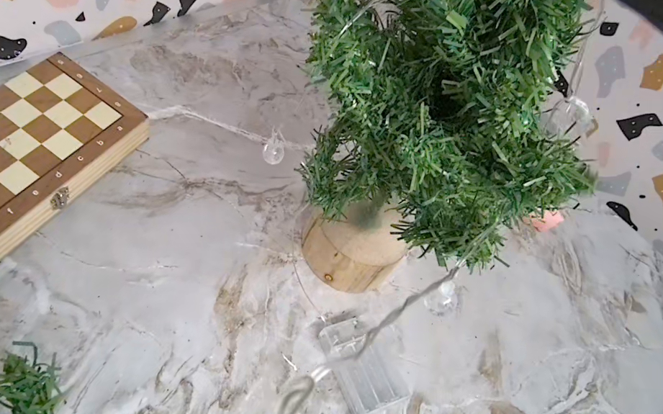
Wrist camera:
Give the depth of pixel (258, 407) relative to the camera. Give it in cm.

Approximately 37.9 cm.

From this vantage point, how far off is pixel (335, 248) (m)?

It's roughly 0.422 m from the lens.

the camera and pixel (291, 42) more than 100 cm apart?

No

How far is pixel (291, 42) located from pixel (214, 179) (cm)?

About 26.0 cm, straight-line.

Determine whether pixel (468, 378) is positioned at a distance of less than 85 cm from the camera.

Yes

